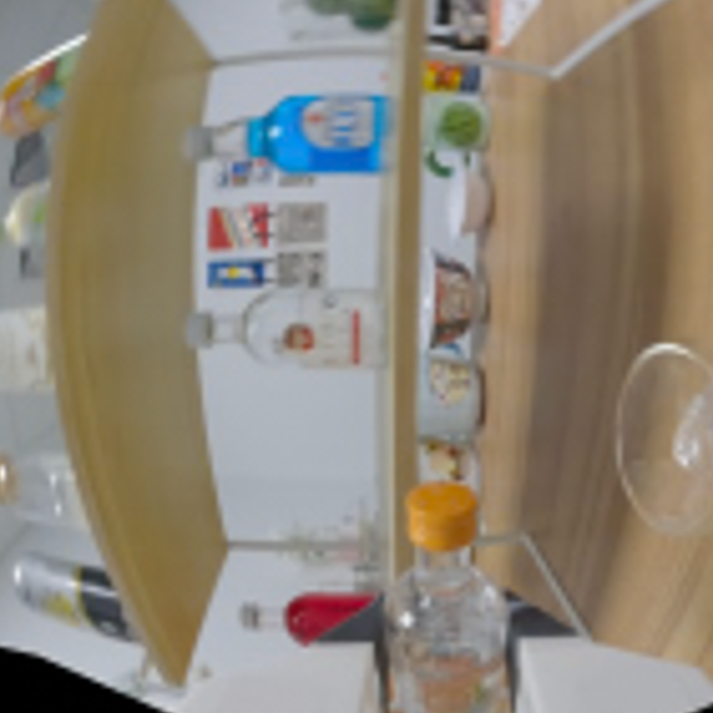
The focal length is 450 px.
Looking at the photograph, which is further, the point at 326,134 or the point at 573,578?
the point at 573,578

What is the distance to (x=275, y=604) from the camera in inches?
50.60

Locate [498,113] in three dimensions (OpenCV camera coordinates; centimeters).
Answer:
(17.7, -33.7, 51.6)

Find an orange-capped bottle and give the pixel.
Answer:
(447,639)

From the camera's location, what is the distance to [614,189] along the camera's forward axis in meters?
0.257

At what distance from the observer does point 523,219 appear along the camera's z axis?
1.465 feet

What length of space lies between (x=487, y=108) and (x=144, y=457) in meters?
0.614

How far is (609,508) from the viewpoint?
261 mm

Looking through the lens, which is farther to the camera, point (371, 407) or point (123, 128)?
point (371, 407)

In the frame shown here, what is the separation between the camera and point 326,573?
145.4 cm

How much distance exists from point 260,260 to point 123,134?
5.992 ft

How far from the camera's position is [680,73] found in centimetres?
15.9

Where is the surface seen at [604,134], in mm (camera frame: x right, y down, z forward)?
(174, -171, 260)

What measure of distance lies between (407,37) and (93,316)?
20.4 centimetres

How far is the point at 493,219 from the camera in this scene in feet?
1.837

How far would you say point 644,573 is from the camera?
20.7 cm

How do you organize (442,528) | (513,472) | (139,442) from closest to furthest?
(442,528), (139,442), (513,472)

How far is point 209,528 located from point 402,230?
0.330 meters
